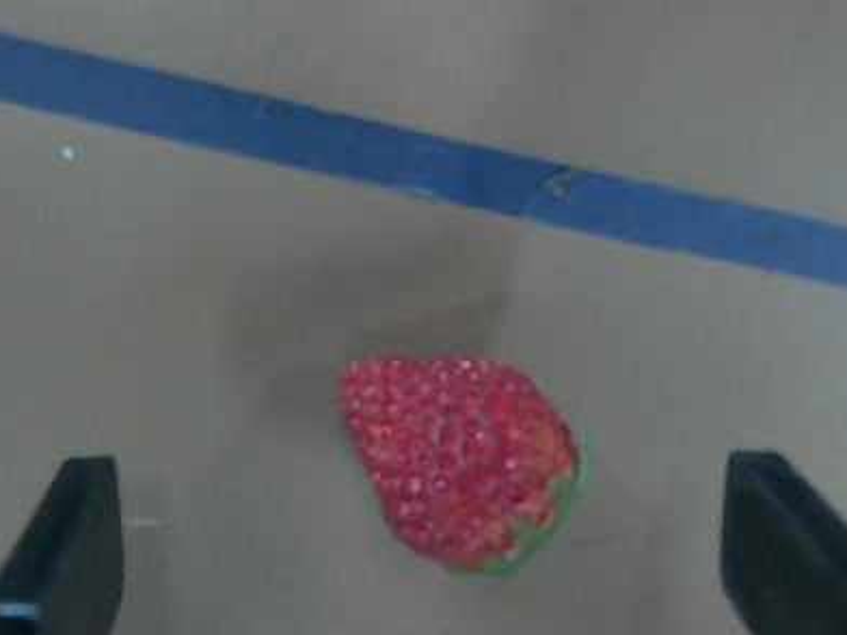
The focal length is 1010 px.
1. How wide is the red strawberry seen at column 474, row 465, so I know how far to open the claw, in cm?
2.9 cm
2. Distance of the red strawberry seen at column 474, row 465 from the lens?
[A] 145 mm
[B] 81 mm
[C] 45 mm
A
